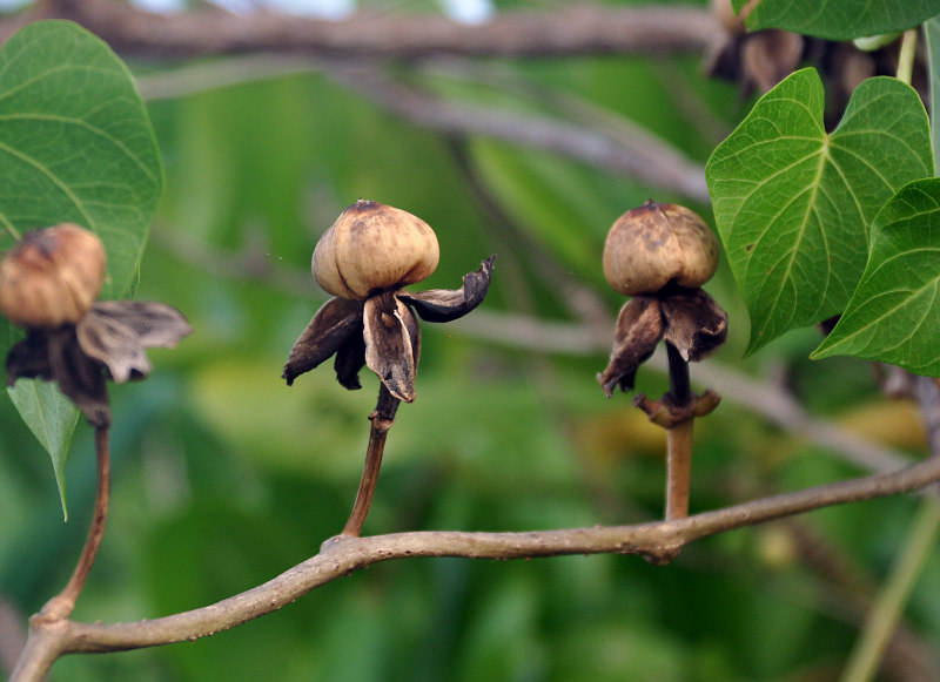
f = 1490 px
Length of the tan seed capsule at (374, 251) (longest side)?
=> Around 1.8 cm.
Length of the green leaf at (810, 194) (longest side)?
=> Around 4.6 cm.
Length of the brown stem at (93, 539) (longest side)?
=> Around 2.7 cm.
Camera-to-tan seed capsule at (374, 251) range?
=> Around 20.7 cm.
